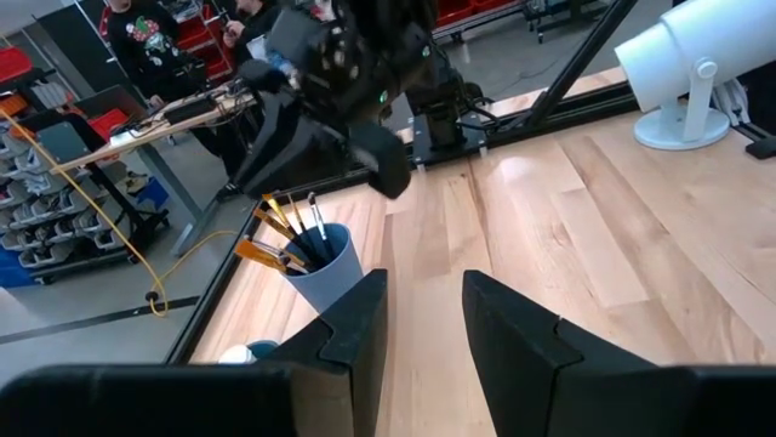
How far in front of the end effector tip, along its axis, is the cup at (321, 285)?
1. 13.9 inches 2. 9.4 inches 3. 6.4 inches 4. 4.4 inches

2. 9.4 inches

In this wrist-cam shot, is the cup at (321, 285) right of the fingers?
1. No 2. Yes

1. No

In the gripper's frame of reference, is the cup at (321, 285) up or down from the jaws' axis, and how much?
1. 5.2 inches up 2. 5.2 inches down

2. 5.2 inches down

